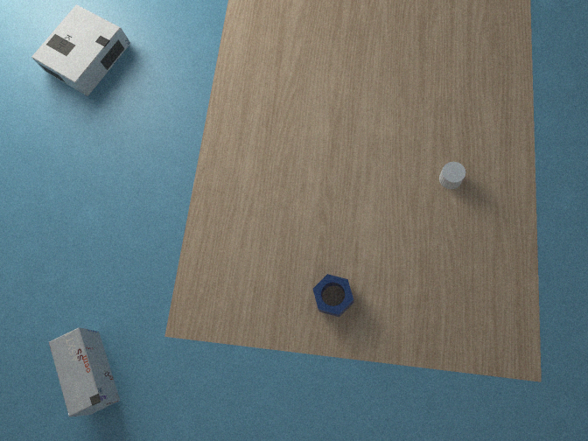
1. Say which is nearer to the lens: the nut near column 327, row 283 or the box near column 81, row 50.
nut
2. Tell me how far it is between the nut near column 327, row 283 and the cap near column 451, row 175. (in metres) Leave out the unit.
0.151
3. What's the straight distance from the point at column 522, row 431 over to the box near column 81, row 50, in metres? Leave out the unit.
0.561
